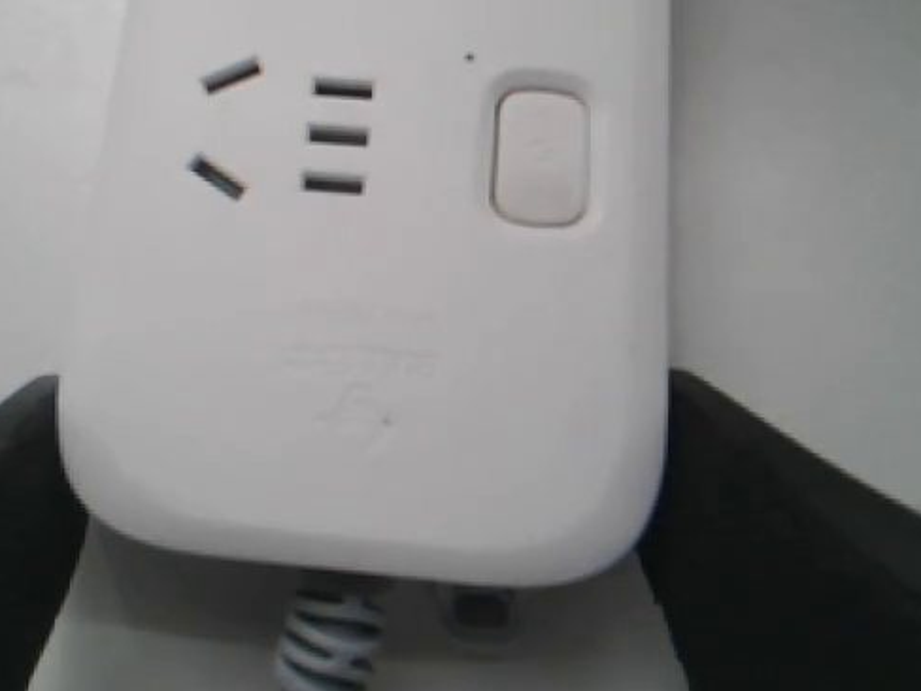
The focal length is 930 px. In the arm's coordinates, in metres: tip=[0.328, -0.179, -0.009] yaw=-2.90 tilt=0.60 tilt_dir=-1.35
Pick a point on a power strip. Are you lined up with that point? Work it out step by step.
Power strip: pixel (376, 291)
Going straight down, the gripper lands at: (366, 477)
Gap right in the image: about 0.000 m
Gap up in the image: about 0.023 m
Image right, in the arm's axes = (cos(yaw), sin(yaw)) = (cos(-2.90), sin(-2.90)) = (-0.971, -0.239)
Image up, in the arm's axes = (-sin(yaw), cos(yaw)) = (0.239, -0.971)
Move = gap right * image right + gap up * image up = 0.000 * (-0.971, -0.239) + 0.023 * (0.239, -0.971) = (0.005, -0.022) m
Goal = tip + move = (0.328, -0.179) + (0.005, -0.022) = (0.333, -0.201) m
Distance to move = sqrt(0.005^2 + (-0.022)^2) = 0.023 m
Lined up (within 0.02 m)? 0.023 >= 0.02, so no
